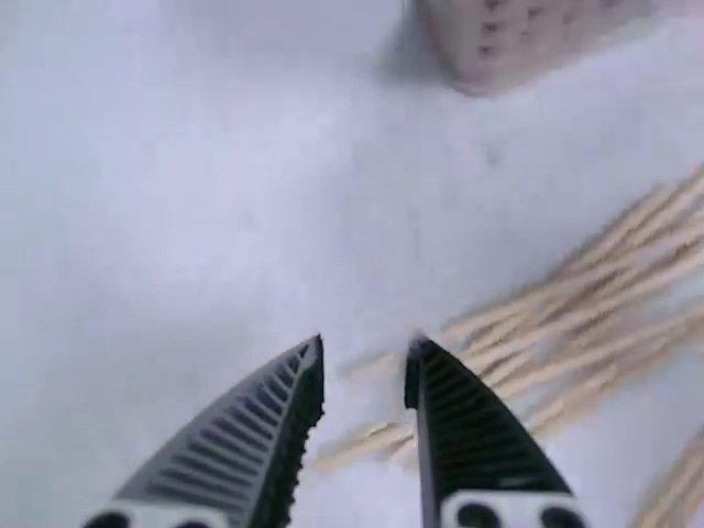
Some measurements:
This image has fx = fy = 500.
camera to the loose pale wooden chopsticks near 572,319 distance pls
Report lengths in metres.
0.218 metres
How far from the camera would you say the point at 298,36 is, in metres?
0.239 metres
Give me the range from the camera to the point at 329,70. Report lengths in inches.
9.3 inches
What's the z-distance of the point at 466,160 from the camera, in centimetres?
22.9 centimetres
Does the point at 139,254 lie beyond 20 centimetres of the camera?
yes
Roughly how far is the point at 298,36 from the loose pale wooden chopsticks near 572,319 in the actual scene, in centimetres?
18.2 centimetres
